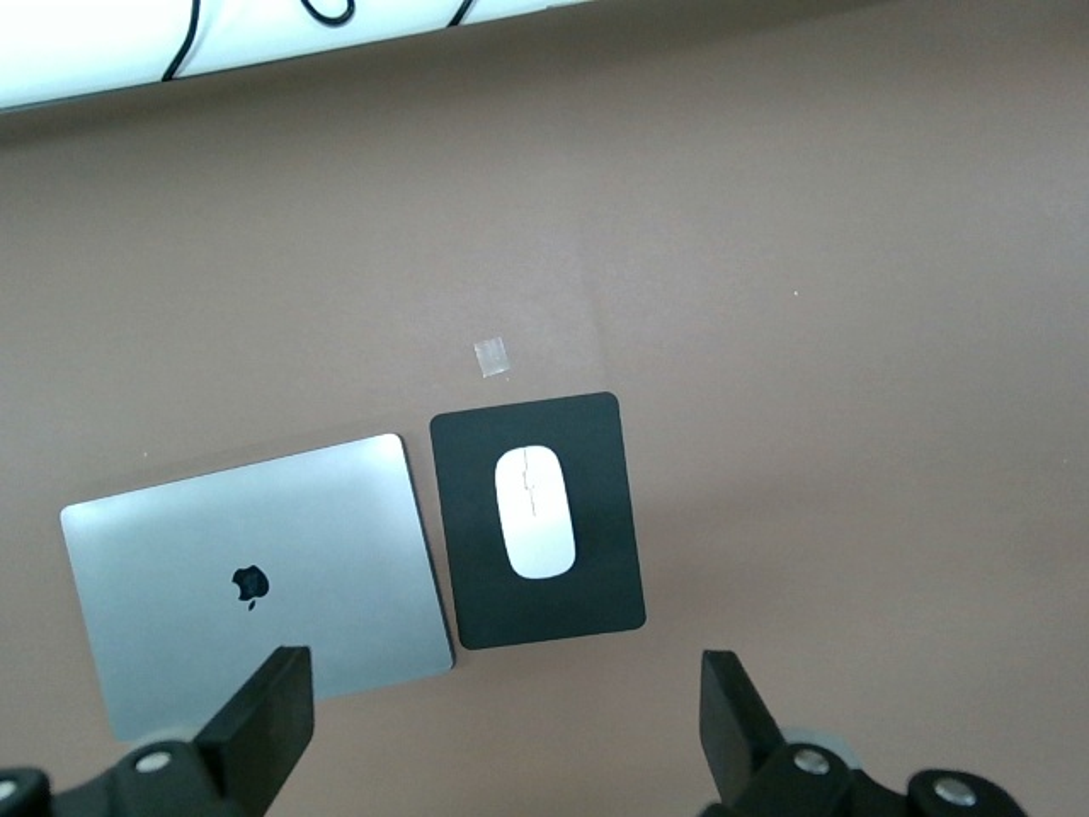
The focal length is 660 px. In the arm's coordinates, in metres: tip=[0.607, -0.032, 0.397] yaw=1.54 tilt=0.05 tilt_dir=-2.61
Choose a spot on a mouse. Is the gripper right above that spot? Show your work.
Mouse: at (531, 492)
Going straight down, the gripper lands at: (550, 466)
Gap right in the picture: about -0.015 m
Gap up in the picture: about -0.020 m
Picture right, in the arm's axes = (cos(yaw), sin(yaw)) = (cos(1.54), sin(1.54)) = (0.031, 1.000)
Picture up, in the arm's axes = (-sin(yaw), cos(yaw)) = (-1.000, 0.031)
Move = gap right * picture right + gap up * picture up = -0.015 * (0.031, 1.000) + (-0.020) * (-1.000, 0.031) = (0.020, -0.016) m
Goal = tip + move = (0.607, -0.032) + (0.020, -0.016) = (0.627, -0.048) m
Distance to move = sqrt(0.020^2 + (-0.016)^2) = 0.026 m
Lined up (within 0.02 m)? 0.026 >= 0.02, so no
